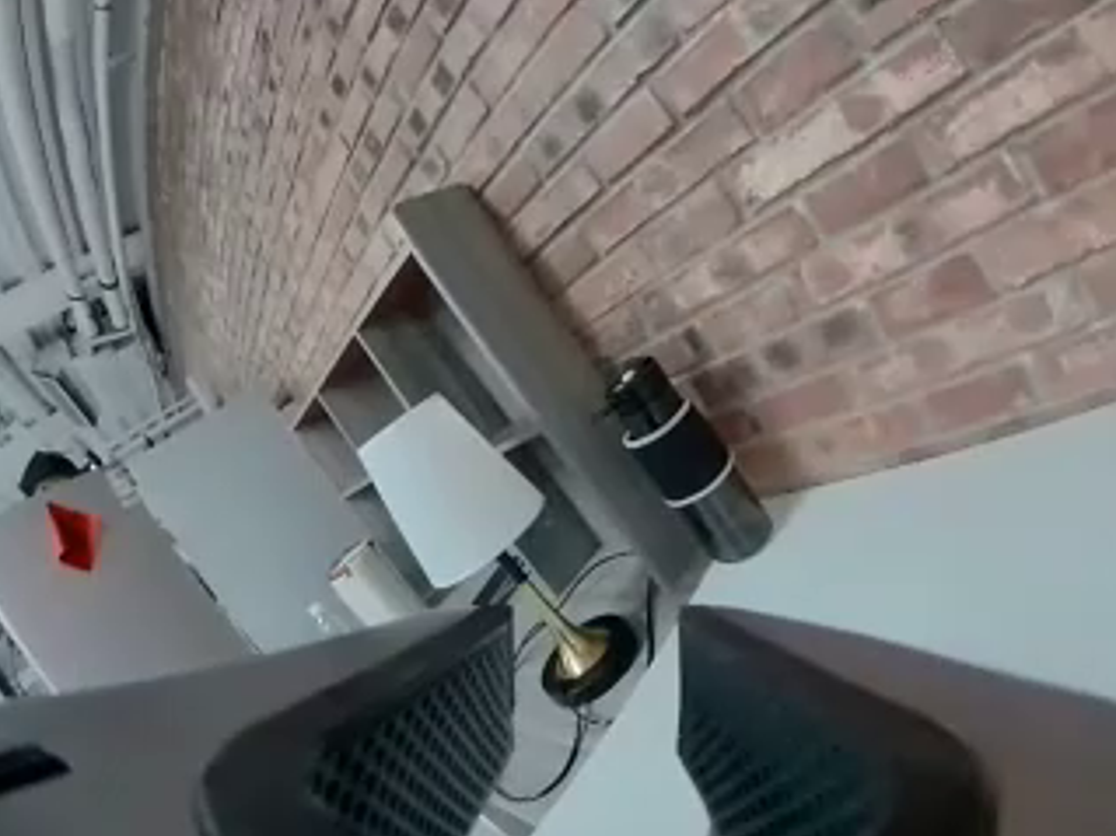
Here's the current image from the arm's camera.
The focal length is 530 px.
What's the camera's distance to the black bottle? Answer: About 54.7 centimetres
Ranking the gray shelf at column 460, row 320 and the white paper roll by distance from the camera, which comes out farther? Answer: The white paper roll
